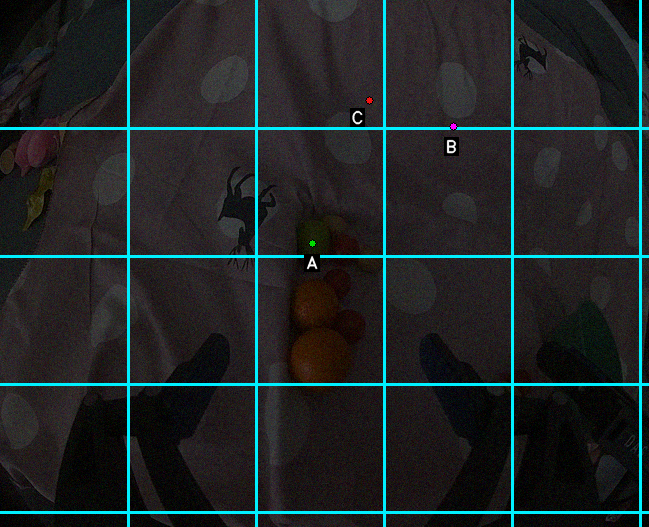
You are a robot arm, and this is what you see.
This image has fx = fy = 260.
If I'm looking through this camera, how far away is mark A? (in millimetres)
Roughly 233 millimeters from the viewpoint.

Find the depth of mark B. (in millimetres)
263 millimeters.

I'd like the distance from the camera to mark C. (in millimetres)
Somewhere near 268 millimeters.

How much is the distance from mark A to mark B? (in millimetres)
Approximately 239 millimeters.

